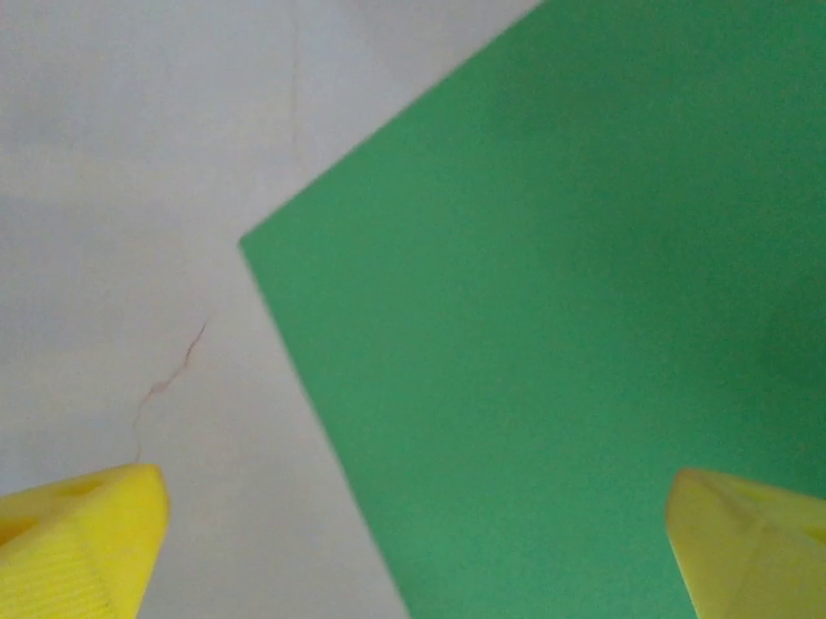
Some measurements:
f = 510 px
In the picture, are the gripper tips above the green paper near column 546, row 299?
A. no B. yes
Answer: A.
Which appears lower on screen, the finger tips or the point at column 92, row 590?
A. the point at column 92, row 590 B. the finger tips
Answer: A.
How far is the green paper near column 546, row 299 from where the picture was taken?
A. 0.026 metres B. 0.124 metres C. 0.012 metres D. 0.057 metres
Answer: B.
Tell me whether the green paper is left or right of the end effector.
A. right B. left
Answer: A.
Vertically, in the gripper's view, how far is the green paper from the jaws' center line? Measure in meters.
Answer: 0.018 metres up
